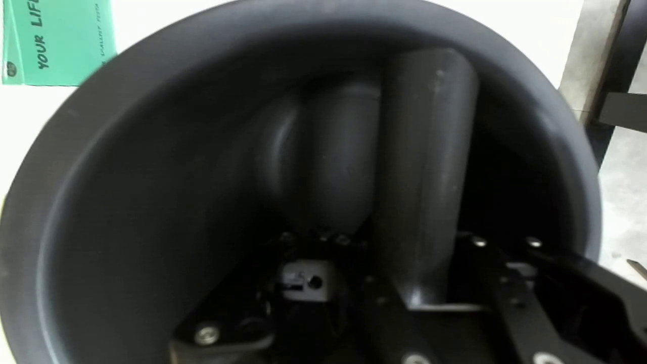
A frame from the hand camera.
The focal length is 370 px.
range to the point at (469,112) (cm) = 10.6
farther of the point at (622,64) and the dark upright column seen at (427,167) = point at (622,64)
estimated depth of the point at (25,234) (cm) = 9.6
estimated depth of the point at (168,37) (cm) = 9.2
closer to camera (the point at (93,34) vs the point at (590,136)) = point at (93,34)
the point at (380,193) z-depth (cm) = 11.4
